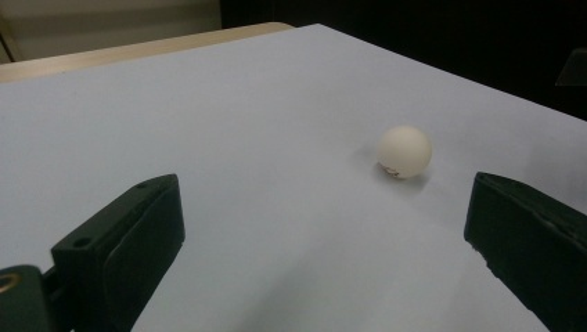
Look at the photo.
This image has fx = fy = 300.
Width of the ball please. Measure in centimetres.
3.8
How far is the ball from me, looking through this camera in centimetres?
21.2
